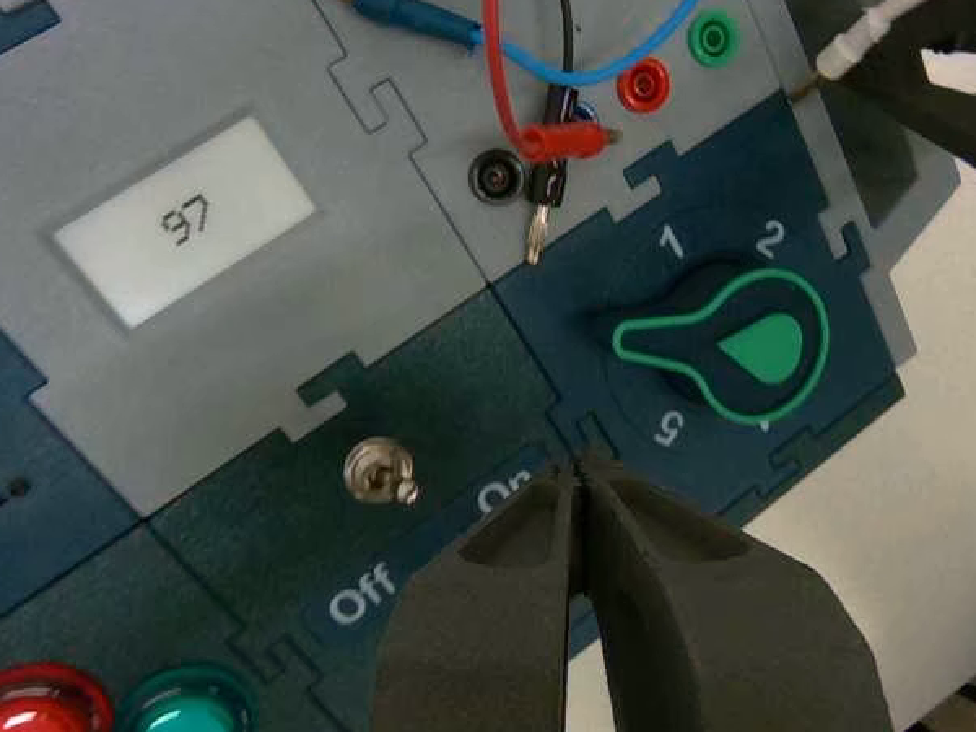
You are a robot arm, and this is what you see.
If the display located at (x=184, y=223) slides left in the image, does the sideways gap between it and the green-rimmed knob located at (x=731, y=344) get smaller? no
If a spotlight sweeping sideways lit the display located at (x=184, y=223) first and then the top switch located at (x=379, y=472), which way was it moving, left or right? right
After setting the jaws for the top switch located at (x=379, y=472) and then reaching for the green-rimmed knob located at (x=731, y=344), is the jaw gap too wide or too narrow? too narrow
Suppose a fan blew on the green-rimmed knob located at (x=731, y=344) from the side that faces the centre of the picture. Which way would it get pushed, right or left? right
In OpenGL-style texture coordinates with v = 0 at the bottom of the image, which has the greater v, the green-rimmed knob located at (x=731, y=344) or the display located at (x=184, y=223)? the display
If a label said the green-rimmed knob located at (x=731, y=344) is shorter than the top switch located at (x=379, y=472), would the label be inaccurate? yes
